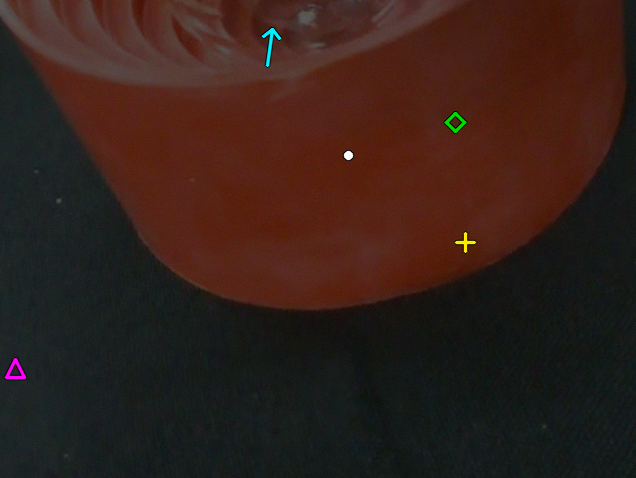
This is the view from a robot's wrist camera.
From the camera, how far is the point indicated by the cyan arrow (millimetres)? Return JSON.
{"result_mm": 161}
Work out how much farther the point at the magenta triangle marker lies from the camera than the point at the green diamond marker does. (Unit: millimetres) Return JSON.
{"result_mm": 33}
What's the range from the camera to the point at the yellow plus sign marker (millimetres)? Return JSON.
{"result_mm": 156}
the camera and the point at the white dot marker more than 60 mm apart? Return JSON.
{"result": true}
